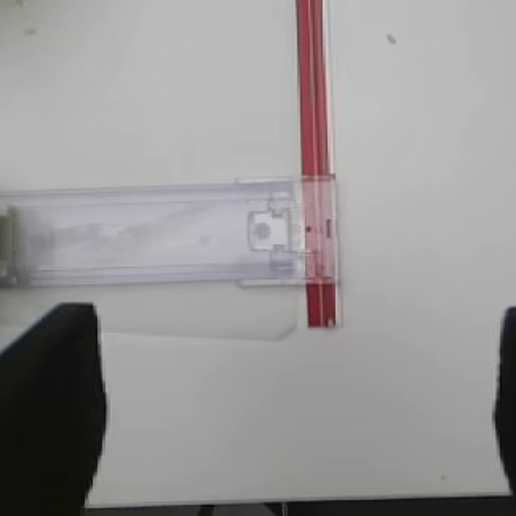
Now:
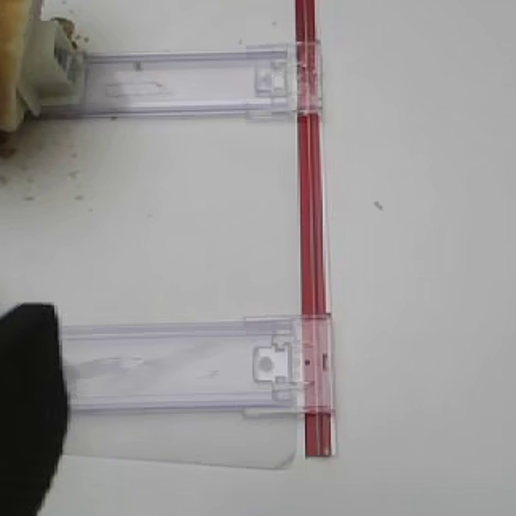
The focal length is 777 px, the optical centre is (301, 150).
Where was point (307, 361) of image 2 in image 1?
[308, 228]
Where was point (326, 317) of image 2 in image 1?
[330, 178]
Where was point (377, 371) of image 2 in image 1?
[388, 235]
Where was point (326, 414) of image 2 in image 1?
[330, 285]
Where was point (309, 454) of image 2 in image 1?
[311, 325]
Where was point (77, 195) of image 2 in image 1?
[28, 29]
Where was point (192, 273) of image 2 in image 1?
[173, 125]
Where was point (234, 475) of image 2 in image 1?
[230, 347]
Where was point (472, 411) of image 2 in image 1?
[491, 277]
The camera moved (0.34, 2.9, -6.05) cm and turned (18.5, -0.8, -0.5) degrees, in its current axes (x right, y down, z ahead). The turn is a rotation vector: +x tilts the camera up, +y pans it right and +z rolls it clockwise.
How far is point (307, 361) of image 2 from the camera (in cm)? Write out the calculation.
Match in image 1: (308, 228)
Lens distortion: small
Corrected for the turn = (308, 228) rotated by (-18.5, 0.8, 0.5) degrees = (318, 500)
Disparity in y = 500 - 361 = 139 px
Pixels from centre = 500 - 150 = 350 px
Depth = (focal length · move down - pixels from centre · move ahead) / disparity = (777 · 2.9 - 350 · (-6.05)) / 139 = (2253.3 - (-2117.5)) / 139 = 4370.8 / 139 = 31.4 cm
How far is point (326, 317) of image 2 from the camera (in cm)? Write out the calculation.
Match in image 1: (330, 178)
Lens distortion: small
Corrected for the turn = (330, 178) rotated by (-18.5, 0.8, 0.5) degrees = (342, 442)
Disparity in y = 442 - 317 = 125 px
Pixels from centre = 442 - 150 = 292 px
Depth = (focal length · move down - pixels from centre · move ahead) / disparity = (777 · 2.9 - 292 · (-6.05)) / 125 = (2253.3 - (-1766.6)) / 125 = 4019.9 / 125 = 32.2 cm
